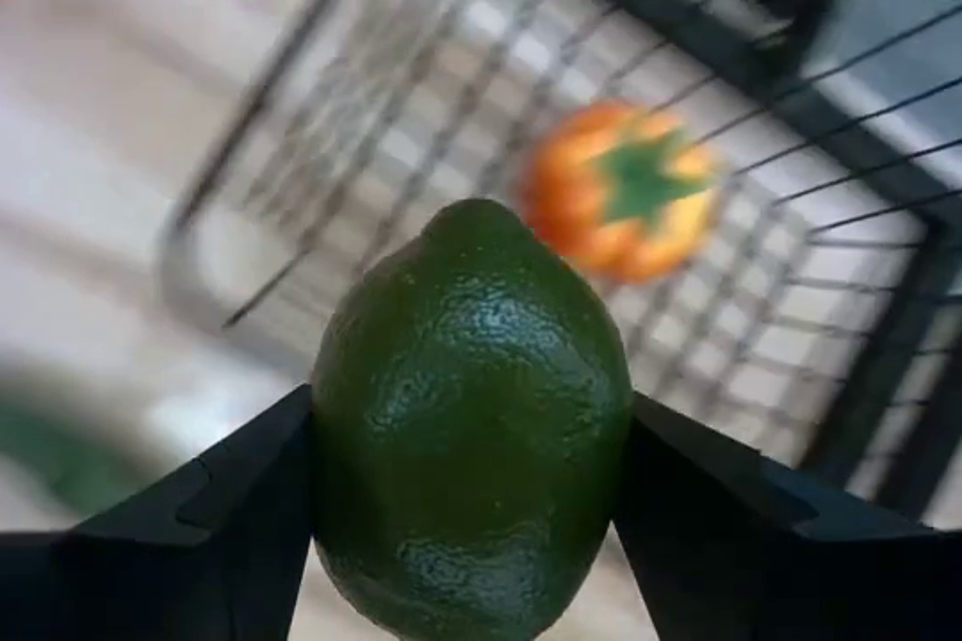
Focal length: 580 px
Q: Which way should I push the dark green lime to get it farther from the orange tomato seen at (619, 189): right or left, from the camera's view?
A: left
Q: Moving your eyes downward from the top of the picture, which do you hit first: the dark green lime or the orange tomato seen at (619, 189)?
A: the orange tomato
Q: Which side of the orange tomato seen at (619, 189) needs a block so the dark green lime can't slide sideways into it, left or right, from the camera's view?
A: left
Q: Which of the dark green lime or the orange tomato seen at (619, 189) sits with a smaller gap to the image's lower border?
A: the dark green lime
